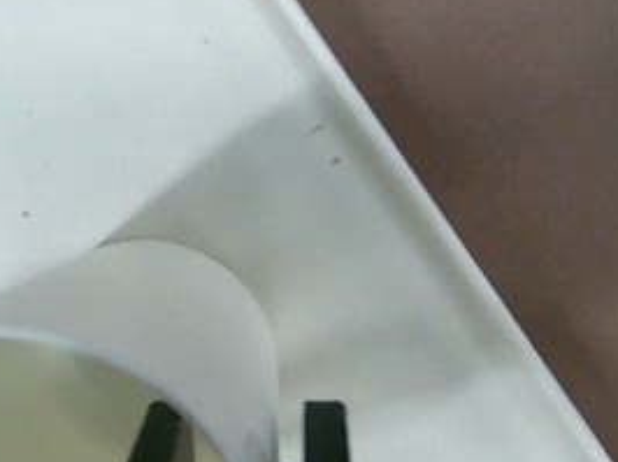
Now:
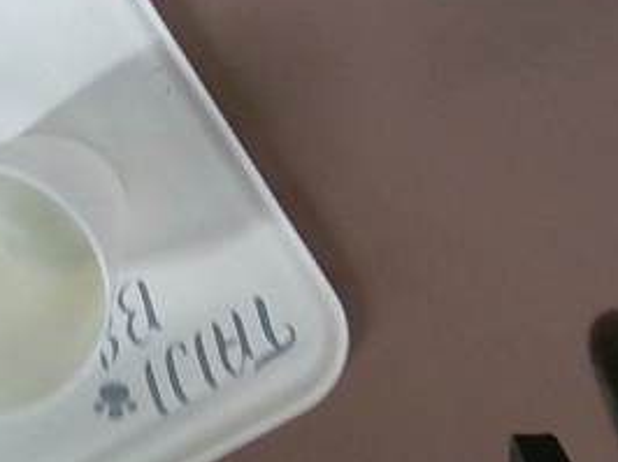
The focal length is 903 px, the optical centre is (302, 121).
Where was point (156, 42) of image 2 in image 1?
[316, 83]
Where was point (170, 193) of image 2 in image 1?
[346, 325]
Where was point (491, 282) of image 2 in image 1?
out of view
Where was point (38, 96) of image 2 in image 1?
[130, 177]
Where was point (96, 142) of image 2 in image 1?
[224, 247]
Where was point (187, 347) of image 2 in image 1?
out of view
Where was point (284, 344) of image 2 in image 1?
out of view
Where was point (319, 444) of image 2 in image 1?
out of view
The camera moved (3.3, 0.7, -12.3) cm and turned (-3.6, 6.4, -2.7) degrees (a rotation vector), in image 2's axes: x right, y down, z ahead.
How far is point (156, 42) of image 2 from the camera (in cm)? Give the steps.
In image 1: (316, 83)
Lens distortion: small
With the camera's turn undone = (316, 83) rotated by (3.6, -6.4, 2.7) degrees = (218, 24)
Disparity in x = 218 - 156 = 62 px
Pixels from centre = 218 - 302 = -84 px
Depth = (focal length * move right - pixels from centre * move ahead) / disparity = (903 * 3.3 - (-84) * (-12.3)) / 62 = (2979.9 - 1033.2) / 62 = 1946.7 / 62 = 31.4 cm
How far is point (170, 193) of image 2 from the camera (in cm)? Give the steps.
In image 1: (346, 325)
Lens distortion: small
With the camera's turn undone = (346, 325) rotated by (3.6, -6.4, 2.7) degrees = (237, 266)
Disparity in y = 266 - 193 = 73 px
Pixels from centre = 266 - 121 = 145 px
Depth = (focal length * move down - pixels from centre * move ahead) / disparity = (903 * 0.7 - 145 * (-12.3)) / 73 = (632.1 - (-1783.5)) / 73 = 2415.6 / 73 = 33.1 cm
